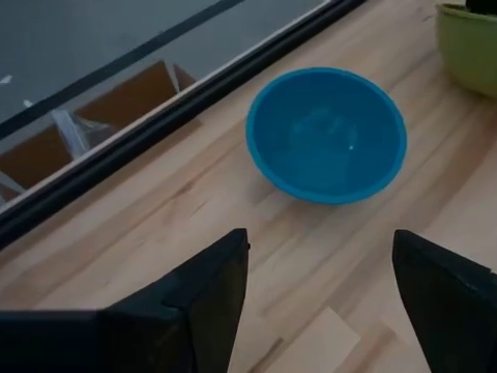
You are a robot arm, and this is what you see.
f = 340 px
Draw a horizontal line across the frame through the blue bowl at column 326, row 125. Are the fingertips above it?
no

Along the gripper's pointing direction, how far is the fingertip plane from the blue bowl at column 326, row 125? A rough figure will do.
28 centimetres

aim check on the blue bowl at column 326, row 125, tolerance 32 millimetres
yes

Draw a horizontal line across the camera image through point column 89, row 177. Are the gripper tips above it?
no

